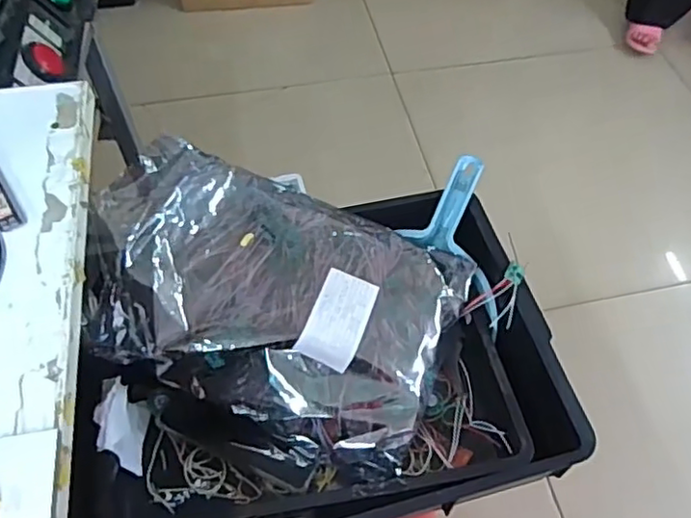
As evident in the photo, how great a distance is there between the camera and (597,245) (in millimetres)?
1612

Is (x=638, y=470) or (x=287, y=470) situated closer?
(x=287, y=470)

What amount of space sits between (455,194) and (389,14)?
1.229 m

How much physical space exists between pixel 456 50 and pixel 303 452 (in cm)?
137.1

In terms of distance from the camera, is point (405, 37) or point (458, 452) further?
point (405, 37)

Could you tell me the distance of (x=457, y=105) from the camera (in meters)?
1.672

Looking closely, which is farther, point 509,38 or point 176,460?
point 509,38

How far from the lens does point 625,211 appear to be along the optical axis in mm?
1616

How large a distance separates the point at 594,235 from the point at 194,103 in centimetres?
107.6

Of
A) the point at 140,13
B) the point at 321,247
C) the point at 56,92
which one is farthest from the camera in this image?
the point at 140,13

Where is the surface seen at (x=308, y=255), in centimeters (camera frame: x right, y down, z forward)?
(-3.7, -0.3, 64.1)

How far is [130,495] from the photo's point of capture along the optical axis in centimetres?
58.7

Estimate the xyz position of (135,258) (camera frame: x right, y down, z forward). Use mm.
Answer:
(-190, 0, 571)

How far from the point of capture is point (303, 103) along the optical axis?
1.624m

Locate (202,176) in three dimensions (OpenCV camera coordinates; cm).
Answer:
(-14.7, -8.5, 64.9)

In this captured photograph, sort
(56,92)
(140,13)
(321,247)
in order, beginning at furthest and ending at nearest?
(140,13)
(321,247)
(56,92)

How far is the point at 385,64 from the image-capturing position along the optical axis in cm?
168.7

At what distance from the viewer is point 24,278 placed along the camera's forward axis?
421 millimetres

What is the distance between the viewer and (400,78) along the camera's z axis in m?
1.648

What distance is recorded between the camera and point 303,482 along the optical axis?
59.2 centimetres

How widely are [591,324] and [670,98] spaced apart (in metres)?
0.701

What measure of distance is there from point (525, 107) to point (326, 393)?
1.319 meters

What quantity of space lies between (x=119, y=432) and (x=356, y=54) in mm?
1389
